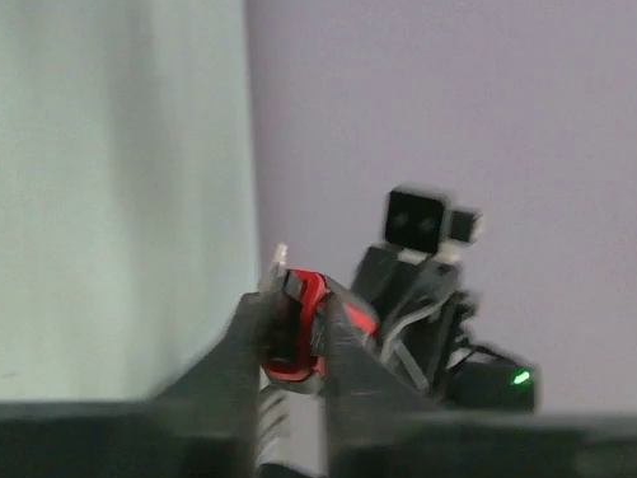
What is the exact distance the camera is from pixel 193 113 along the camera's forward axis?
0.663m

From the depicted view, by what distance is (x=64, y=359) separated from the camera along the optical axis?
1.437ft

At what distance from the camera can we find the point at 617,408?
72.8cm

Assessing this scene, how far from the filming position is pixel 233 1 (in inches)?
30.96

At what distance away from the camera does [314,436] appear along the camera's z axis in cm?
86.0

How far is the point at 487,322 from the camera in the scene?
77.5cm

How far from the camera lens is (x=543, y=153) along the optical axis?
0.750 meters

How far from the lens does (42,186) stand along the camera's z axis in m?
0.425

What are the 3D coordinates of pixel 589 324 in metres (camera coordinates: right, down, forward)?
(0.362, 0.115, 0.737)

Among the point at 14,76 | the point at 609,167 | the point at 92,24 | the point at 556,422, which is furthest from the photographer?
the point at 609,167

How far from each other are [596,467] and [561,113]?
31.34 inches

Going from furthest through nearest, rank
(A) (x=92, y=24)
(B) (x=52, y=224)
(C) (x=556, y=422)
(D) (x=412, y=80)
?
(D) (x=412, y=80)
(A) (x=92, y=24)
(B) (x=52, y=224)
(C) (x=556, y=422)

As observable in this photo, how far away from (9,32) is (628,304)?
753mm

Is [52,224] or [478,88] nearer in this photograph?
[52,224]

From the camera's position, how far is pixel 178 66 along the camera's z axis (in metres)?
0.633

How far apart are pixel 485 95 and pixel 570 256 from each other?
0.249m

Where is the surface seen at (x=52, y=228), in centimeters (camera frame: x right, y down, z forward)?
(-21.4, -0.9, 43.2)

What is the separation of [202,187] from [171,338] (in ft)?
0.637

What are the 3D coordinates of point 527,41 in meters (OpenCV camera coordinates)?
(0.284, -0.270, 0.754)

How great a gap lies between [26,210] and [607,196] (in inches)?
26.91

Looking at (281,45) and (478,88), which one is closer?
(478,88)

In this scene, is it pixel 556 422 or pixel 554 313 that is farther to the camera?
pixel 554 313

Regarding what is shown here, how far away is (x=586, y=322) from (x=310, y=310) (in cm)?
70.9
